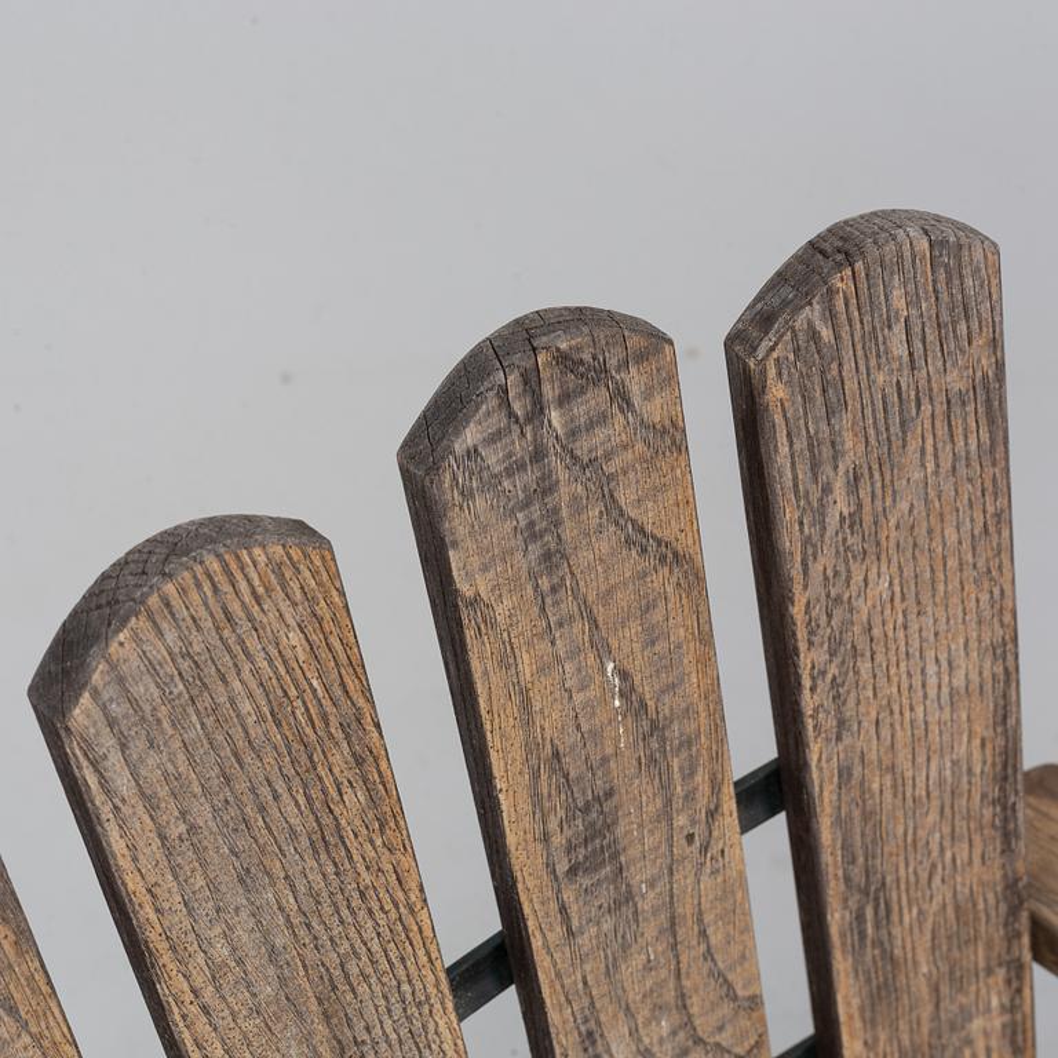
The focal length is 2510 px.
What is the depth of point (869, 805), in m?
0.709
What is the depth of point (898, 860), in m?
0.723
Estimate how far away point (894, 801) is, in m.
0.714
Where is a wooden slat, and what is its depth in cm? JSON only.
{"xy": [893, 633], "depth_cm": 69.2}
